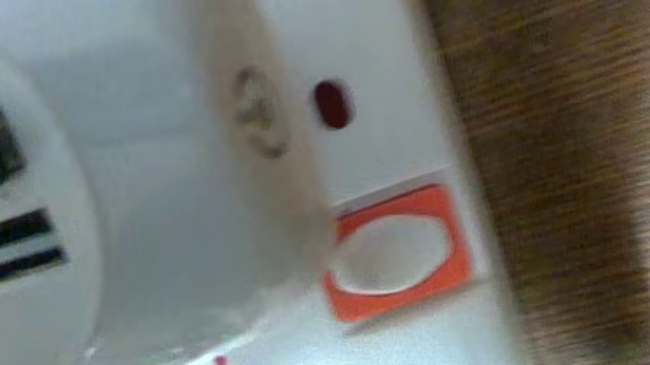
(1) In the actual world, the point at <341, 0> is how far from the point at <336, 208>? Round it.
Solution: ~1 inch
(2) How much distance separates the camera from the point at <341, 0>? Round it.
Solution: ~3 inches
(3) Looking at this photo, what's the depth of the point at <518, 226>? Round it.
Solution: ~4 inches
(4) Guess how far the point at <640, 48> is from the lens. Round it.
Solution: ~3 inches
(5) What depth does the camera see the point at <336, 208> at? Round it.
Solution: ~3 inches
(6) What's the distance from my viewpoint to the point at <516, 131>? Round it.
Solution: ~4 inches
